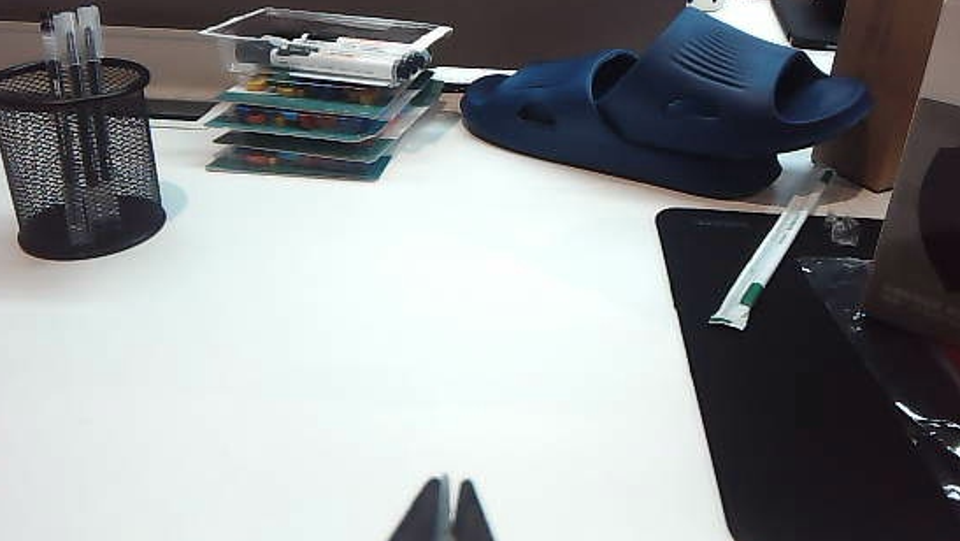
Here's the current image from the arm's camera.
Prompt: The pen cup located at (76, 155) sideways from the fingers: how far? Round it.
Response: Left 0.25 m.

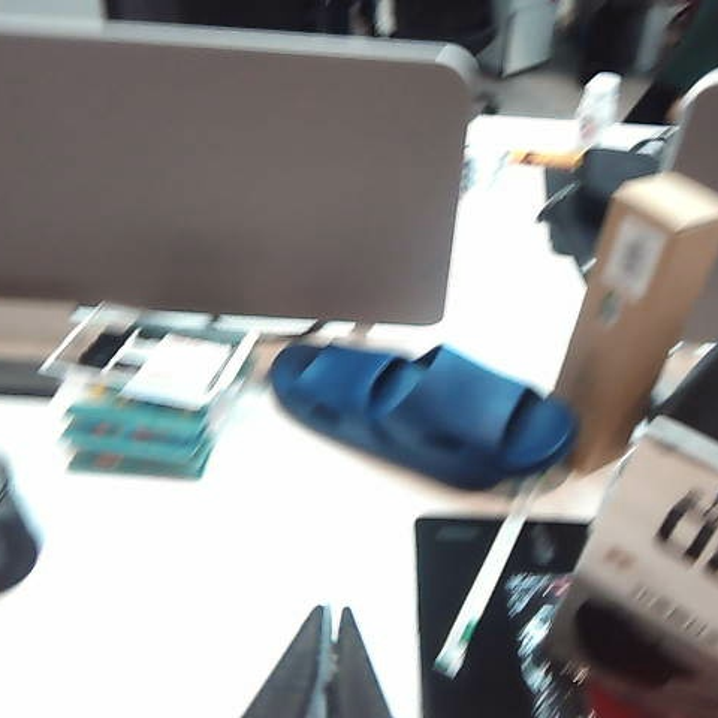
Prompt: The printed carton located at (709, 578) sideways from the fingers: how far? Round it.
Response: Right 0.18 m.

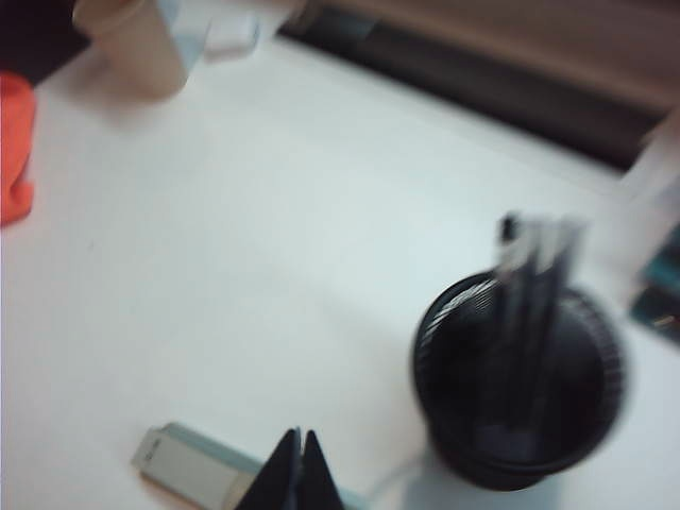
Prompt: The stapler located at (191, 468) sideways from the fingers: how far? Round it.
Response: Left 0.08 m.

